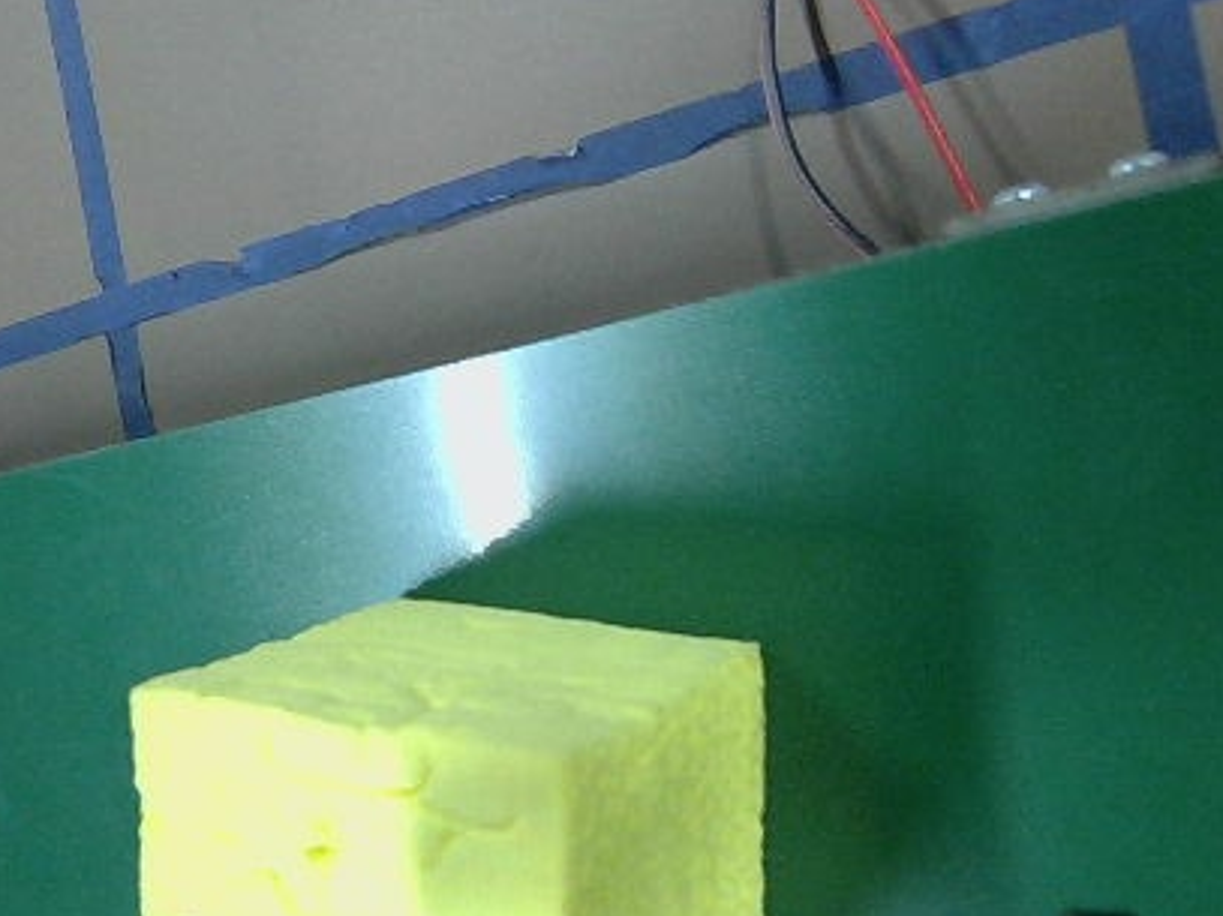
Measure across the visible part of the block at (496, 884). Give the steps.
Real size ≈ 8.4 cm
Edges: (139, 884), (764, 884)
Size in pixels = 764 − 139 = 625 px
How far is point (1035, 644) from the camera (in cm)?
17.7
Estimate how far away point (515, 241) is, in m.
0.286
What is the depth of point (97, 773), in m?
0.258
